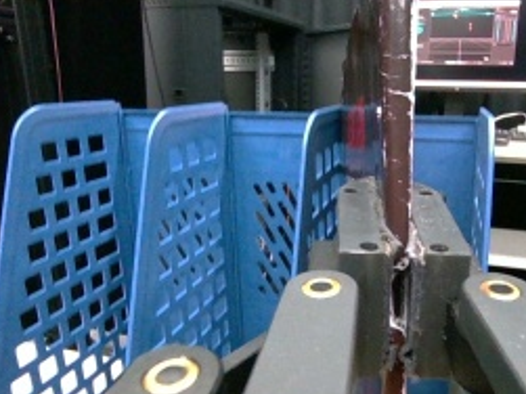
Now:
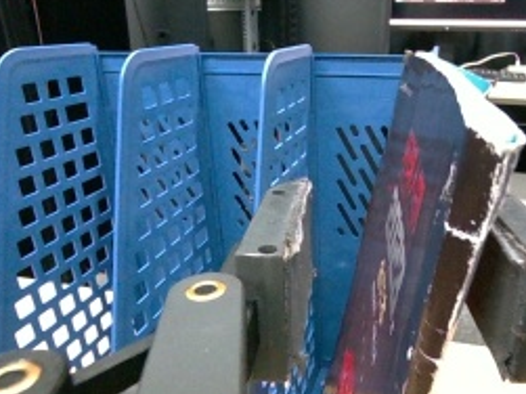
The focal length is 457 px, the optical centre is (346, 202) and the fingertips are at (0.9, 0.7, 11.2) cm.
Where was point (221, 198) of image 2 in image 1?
[242, 265]
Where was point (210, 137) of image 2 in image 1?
[234, 200]
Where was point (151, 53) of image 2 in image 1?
[181, 112]
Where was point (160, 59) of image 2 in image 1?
[189, 119]
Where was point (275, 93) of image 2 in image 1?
[315, 155]
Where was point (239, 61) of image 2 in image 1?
[269, 121]
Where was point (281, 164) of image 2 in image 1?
[317, 230]
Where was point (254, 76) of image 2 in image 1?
[285, 137]
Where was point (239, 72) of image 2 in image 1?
[269, 132]
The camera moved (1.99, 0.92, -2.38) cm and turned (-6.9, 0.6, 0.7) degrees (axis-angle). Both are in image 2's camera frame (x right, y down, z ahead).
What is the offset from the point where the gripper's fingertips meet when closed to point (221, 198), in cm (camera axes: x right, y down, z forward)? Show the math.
Match in image 1: (242, 265)
Lens distortion: small, but the shift is too small to rely on once the turn is undone
Estimated depth ≈ 35.4 cm
Right of the camera = (x - centre x) · depth / focal length = (221 - 346) · 35.4 / 457 = -9.7 cm
Down from the camera = (y - centre y) · depth / focal length = (198 - 202) · 35.4 / 457 = -0.3 cm
From the fingertips = (right, down, depth) - fingertips = (-9.7, -0.3, 35.4) - (0.9, 0.7, 11.2) = (-10.6, -1.0, 24.2) cm
Between the fingers? no
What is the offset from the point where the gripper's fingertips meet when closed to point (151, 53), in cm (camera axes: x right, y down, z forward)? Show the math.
Match in image 1: (181, 112)
Lens distortion: small
Without the rotation = (181, 112) rotated by (6.9, -0.6, -0.7) degrees = (169, 55)
Parallax in x = 169 - 151 = 18 px
Pixels from centre = 169 - 346 = -177 px
Depth = (focal length · move right - pixels from centre · move ahead) / parallax = (457 · 1.99 - (-177) · (-2.38)) / 18 = (909.43 - 421.26) / 18 = 488.17 / 18 = 27.1 cm
Right of the camera = (x - centre x) · depth / focal length = (151 - 346) · 27.1 / 457 = -11.6 cm
Down from the camera = (y - centre y) · depth / focal length = (53 - 202) · 27.1 / 457 = -8.8 cm
From the fingertips = (right, down, depth) - fingertips = (-11.6, -8.8, 27.1) - (0.9, 0.7, 11.2) = (-12.5, -9.5, 15.9) cm
Between the fingers? no
